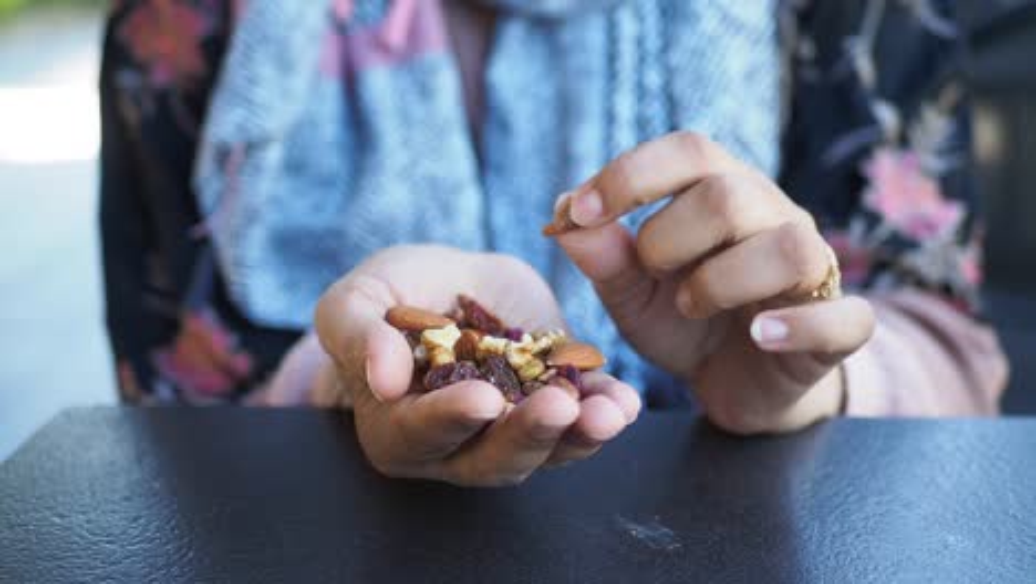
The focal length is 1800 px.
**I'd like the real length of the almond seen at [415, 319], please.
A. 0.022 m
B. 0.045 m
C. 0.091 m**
A. 0.022 m

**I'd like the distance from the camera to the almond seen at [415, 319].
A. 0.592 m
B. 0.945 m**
A. 0.592 m

